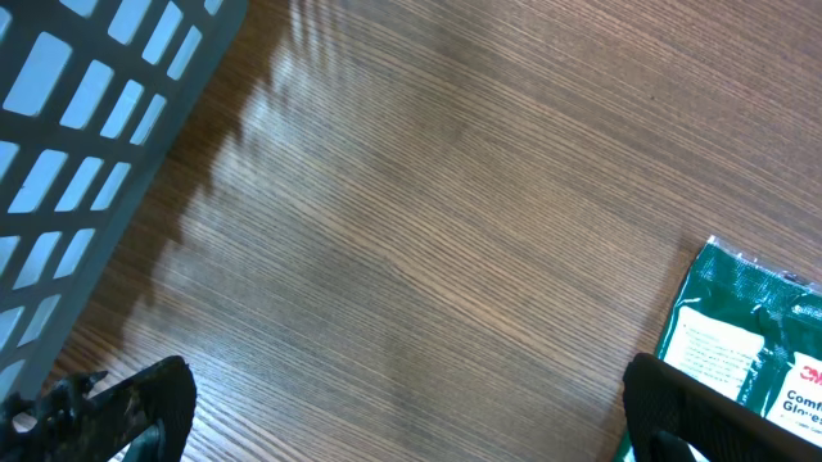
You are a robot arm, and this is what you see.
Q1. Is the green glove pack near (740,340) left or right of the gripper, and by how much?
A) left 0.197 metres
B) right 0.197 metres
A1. B)

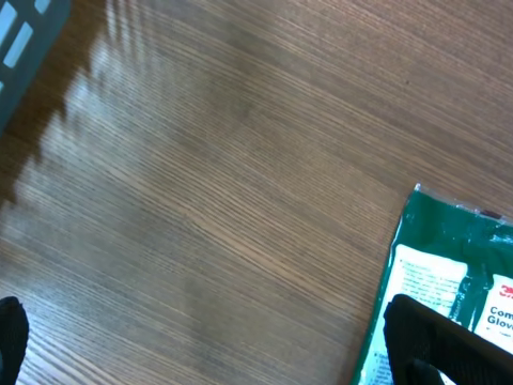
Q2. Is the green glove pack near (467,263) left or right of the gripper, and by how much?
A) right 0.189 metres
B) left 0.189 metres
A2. A)

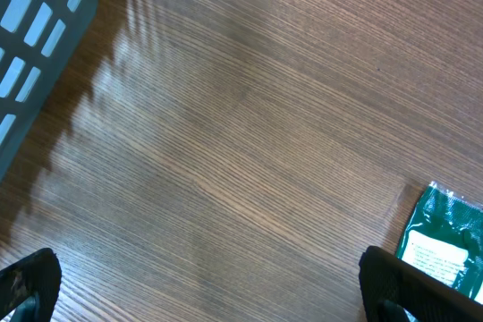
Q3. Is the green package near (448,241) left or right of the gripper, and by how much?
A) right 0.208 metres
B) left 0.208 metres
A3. A)

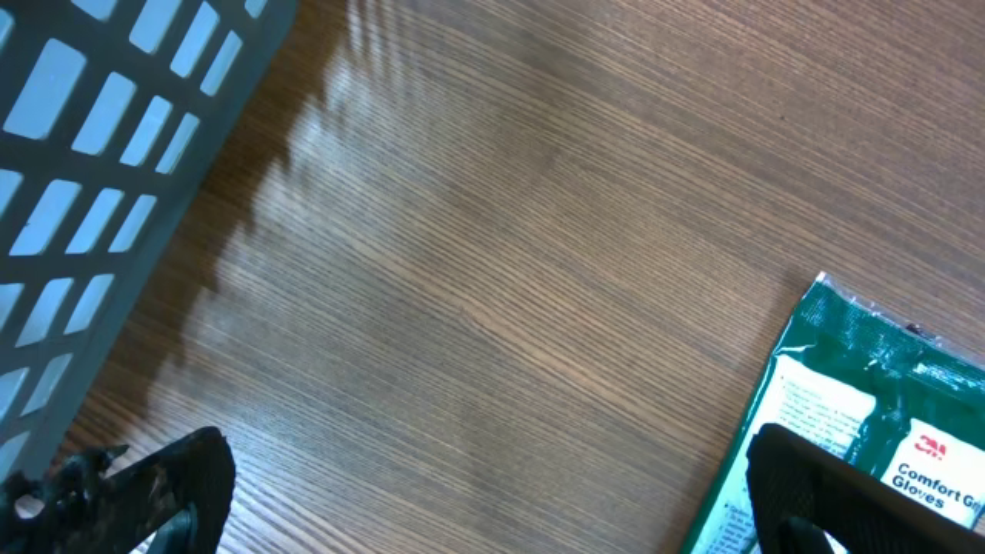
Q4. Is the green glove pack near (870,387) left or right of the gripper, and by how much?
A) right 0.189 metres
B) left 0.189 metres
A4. A)

